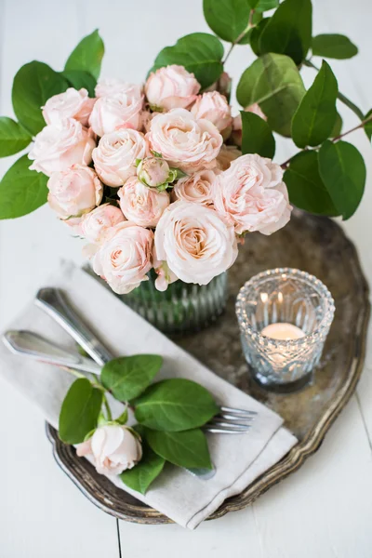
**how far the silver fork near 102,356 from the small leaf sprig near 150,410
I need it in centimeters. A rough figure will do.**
about 7 cm

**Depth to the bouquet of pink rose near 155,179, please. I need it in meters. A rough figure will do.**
about 0.62 m

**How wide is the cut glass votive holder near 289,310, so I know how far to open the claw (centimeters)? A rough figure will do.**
about 7 cm

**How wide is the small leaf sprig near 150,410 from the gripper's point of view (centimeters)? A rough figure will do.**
about 10 cm

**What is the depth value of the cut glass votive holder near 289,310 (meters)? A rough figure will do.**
about 0.77 m

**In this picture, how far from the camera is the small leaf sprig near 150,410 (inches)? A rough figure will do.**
about 28 in

